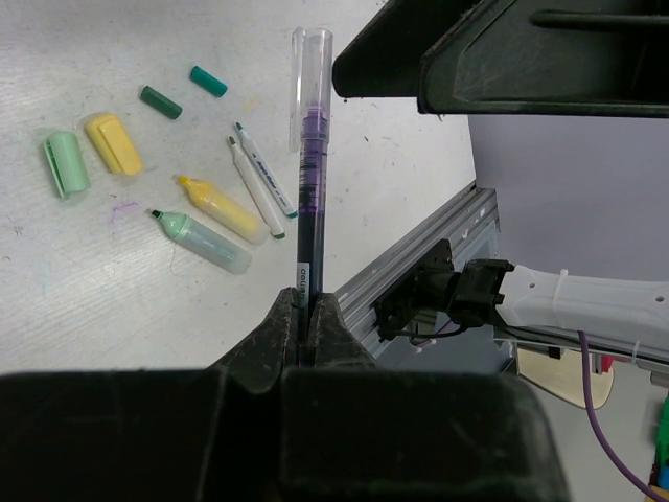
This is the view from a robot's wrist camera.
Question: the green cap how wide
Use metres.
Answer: 0.021 m.

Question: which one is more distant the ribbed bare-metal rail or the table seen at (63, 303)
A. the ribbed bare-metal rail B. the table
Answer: A

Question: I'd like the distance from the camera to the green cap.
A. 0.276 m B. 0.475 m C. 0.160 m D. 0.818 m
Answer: A

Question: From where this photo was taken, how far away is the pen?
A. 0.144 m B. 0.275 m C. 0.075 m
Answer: A

